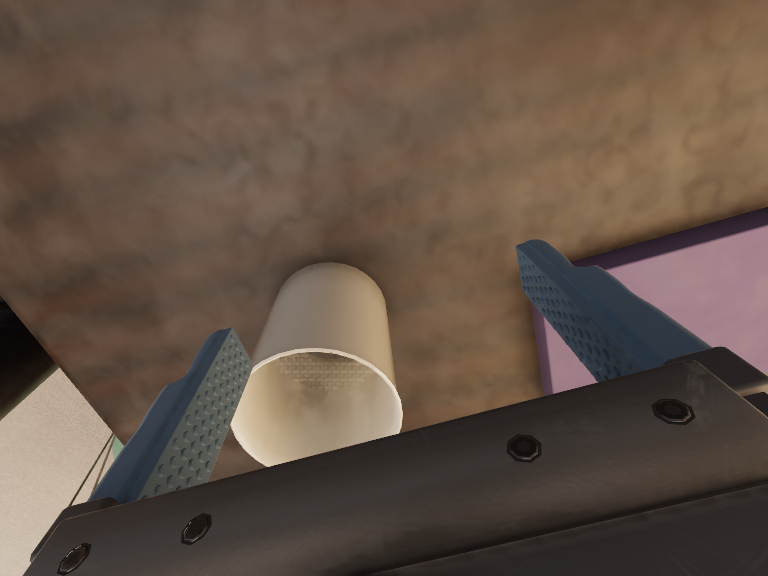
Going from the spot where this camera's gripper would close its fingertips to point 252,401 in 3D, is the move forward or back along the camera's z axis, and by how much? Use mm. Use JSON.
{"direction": "forward", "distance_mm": 111}

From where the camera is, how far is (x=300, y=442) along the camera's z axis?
0.278 meters

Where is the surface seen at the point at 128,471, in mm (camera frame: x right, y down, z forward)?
(-61, 44, 94)

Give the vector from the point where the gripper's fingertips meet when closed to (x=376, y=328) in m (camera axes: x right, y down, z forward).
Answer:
(-0.003, 0.020, 0.118)

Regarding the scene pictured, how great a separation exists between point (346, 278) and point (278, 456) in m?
0.135

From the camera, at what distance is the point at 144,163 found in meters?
0.291

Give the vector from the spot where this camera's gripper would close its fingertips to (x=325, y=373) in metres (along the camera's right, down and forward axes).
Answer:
(-0.050, 0.069, 0.199)

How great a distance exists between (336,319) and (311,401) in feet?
0.334

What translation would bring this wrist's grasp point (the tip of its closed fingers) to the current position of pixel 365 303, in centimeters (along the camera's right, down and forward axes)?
(-1.1, 0.4, 13.7)

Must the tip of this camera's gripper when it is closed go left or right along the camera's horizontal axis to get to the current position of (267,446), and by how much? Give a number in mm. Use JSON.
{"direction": "left", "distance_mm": 74}

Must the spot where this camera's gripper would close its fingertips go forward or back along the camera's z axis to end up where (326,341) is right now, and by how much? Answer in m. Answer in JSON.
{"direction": "forward", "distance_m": 0.074}

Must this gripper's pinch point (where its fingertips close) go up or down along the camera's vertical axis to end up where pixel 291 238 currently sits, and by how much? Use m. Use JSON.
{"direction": "up", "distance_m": 0.049}

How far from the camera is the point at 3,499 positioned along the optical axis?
148.5 cm

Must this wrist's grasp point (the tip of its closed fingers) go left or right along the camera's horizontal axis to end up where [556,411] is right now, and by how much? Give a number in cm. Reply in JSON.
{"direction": "right", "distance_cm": 2.9}

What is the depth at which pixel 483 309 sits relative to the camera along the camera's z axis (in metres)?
0.362

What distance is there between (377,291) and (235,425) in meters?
0.151

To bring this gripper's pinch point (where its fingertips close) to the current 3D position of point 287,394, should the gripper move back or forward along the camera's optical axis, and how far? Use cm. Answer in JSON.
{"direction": "forward", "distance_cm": 15.7}

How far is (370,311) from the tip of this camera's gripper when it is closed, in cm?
13.3

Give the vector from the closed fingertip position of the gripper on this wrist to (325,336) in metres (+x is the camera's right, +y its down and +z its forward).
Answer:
(-0.032, 0.021, 0.078)

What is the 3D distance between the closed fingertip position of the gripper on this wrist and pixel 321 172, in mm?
183
